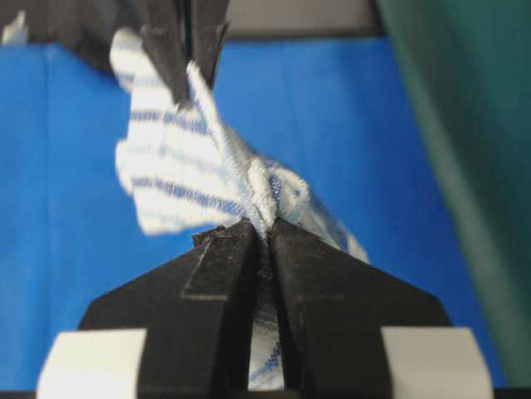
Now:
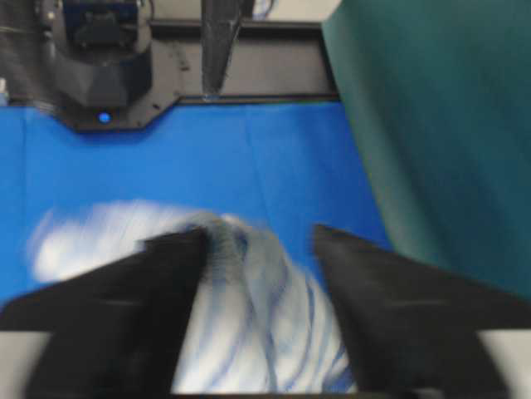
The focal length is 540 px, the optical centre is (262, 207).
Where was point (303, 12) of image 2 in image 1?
out of view
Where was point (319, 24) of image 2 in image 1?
out of view
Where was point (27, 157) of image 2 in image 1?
[50, 99]
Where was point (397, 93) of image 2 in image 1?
[457, 22]
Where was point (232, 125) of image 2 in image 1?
[269, 64]
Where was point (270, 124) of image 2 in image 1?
[311, 62]
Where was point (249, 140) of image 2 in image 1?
[288, 80]
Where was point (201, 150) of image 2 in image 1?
[236, 91]
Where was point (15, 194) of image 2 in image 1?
[37, 139]
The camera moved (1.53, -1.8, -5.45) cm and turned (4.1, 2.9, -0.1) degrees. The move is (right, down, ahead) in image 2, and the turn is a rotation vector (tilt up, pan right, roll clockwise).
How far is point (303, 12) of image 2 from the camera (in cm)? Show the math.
Match in image 1: out of view, so can't triangulate
Depth by eye ≈ 92.3 cm
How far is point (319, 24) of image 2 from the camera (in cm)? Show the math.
Match in image 1: out of view, so can't triangulate
Depth by eye ≈ 86.7 cm
